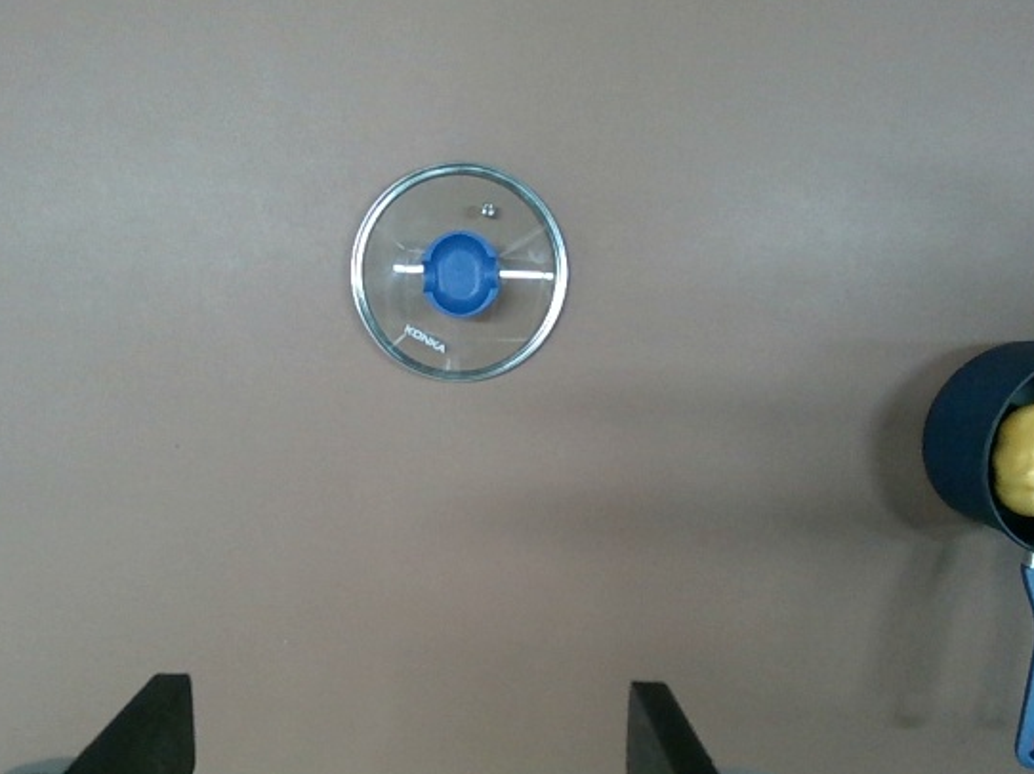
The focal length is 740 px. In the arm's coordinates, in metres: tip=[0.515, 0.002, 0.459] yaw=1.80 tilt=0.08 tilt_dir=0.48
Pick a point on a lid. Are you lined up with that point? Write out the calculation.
Lid: at (458, 265)
Where the gripper would land: (435, 429)
Error right in the picture ~ 0.021 m
Error up in the picture ~ 0.131 m
Picture right, in the arm's axes = (cos(yaw), sin(yaw)) = (cos(1.80), sin(1.80)) = (-0.227, 0.974)
Picture up, in the arm's axes = (-sin(yaw), cos(yaw)) = (-0.974, -0.227)
Move = error right * picture right + error up * picture up = 0.021 * (-0.227, 0.974) + 0.131 * (-0.974, -0.227) = (-0.132, -0.009) m
Target = tip + move = (0.515, 0.002) + (-0.132, -0.009) = (0.383, -0.007) m
Distance to move = sqrt((-0.132)**2 + (-0.009)**2) = 0.132 m
Lined up (within 0.02 m)? 0.132 >= 0.02, so no
